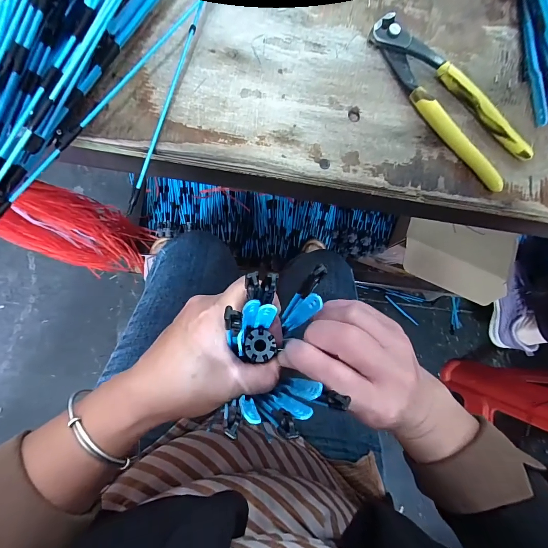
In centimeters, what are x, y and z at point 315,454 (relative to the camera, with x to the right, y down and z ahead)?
(4.3, 18.5, 32.1)

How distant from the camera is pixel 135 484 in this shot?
0.895 ft

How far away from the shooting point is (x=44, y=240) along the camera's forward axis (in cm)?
53.5

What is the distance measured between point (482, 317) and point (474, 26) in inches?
41.02

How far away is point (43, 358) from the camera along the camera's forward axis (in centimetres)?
92.9

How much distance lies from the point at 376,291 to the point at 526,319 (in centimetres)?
40.2

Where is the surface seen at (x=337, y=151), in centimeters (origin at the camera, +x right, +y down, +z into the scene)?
(5.0, -9.7, 24.9)

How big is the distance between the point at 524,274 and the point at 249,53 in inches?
40.16

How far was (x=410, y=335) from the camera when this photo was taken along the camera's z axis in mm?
1057

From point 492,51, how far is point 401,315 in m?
0.85

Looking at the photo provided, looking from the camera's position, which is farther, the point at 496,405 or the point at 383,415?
the point at 496,405

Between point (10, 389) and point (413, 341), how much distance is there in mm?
1257

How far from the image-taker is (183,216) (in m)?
0.76

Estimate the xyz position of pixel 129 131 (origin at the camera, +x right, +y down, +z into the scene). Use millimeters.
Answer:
(-105, -104, 230)

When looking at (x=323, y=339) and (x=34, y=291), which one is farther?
(x=34, y=291)

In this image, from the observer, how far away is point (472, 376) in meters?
0.97

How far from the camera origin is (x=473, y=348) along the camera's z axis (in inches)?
43.34

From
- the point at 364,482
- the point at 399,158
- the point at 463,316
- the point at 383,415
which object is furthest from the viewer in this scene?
the point at 463,316

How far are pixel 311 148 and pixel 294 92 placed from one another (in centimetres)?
4.9

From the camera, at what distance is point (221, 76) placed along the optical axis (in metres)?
0.25

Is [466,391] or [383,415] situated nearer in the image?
[383,415]

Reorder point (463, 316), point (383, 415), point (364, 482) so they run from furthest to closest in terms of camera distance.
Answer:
1. point (463, 316)
2. point (364, 482)
3. point (383, 415)

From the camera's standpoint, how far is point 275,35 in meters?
0.26
